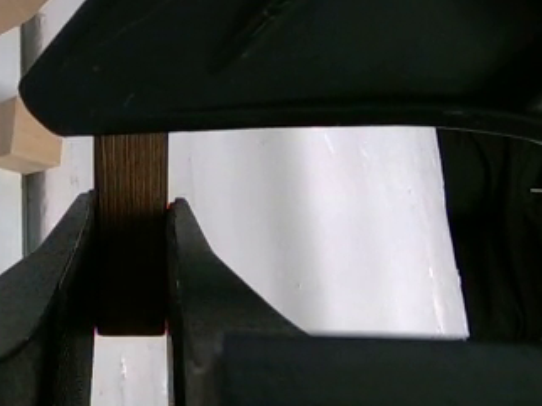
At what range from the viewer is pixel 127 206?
0.13 m

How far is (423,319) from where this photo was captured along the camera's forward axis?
72.8 cm

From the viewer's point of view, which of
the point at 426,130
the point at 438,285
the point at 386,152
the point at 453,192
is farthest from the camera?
the point at 453,192

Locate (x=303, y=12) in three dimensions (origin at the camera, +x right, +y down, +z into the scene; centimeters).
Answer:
(0.5, -3.0, 10.3)

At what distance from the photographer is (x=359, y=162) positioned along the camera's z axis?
2.173ft

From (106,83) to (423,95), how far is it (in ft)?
0.17

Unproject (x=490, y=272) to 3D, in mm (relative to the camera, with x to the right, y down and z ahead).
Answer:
(288, 89, 951)

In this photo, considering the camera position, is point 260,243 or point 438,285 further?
point 438,285

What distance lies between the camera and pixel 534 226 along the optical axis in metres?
0.99

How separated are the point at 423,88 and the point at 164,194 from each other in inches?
2.05

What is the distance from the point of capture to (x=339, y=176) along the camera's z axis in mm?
625

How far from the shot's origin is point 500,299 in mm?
946

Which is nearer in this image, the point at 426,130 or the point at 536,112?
the point at 536,112

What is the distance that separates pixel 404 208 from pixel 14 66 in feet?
1.62

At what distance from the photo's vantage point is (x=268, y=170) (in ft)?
1.75

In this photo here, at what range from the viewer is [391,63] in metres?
0.11

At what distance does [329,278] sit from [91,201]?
460mm

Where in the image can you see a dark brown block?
(130, 181)
